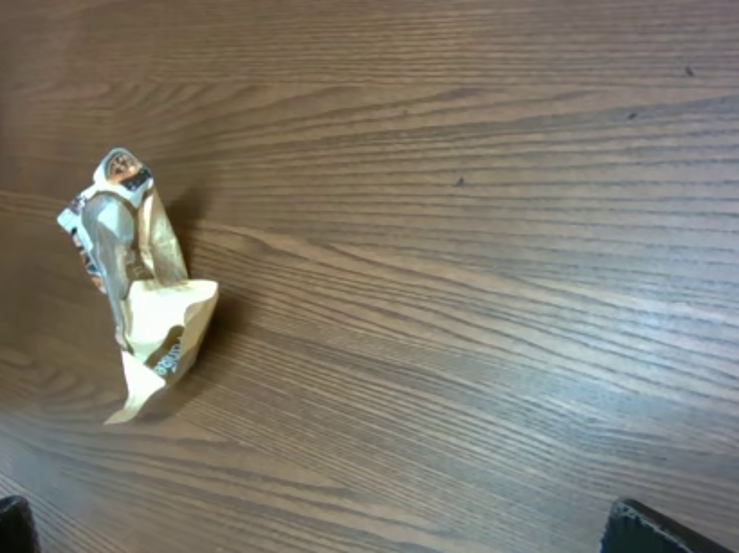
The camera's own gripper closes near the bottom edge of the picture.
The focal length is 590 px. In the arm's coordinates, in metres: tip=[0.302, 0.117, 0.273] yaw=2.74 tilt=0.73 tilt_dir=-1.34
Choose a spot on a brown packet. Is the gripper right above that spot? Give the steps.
Brown packet: pixel (114, 220)
Where the gripper would land: (543, 435)
Error right in the picture: about -0.268 m
Error up in the picture: about 0.145 m
Picture right, in the arm's axes = (cos(yaw), sin(yaw)) = (cos(2.74), sin(2.74)) = (-0.920, 0.391)
Picture up, in the arm's axes = (-sin(yaw), cos(yaw)) = (-0.391, -0.920)
Move = error right * picture right + error up * picture up = -0.268 * (-0.920, 0.391) + 0.145 * (-0.391, -0.920) = (0.190, -0.238) m
Target = tip + move = (0.302, 0.117) + (0.190, -0.238) = (0.492, -0.121) m
Distance to move = sqrt(0.190^2 + (-0.238)^2) = 0.305 m
Lined up (within 0.02 m)? 0.305 >= 0.02, so no
